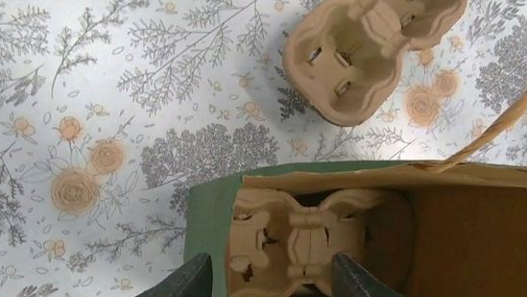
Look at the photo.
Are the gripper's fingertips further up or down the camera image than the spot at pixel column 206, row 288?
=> up
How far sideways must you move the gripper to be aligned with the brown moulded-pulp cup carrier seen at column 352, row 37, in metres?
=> 0.073 right
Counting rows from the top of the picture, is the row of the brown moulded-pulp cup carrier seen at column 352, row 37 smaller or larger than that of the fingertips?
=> smaller
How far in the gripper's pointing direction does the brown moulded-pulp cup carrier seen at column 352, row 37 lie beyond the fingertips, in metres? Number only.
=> 0.301
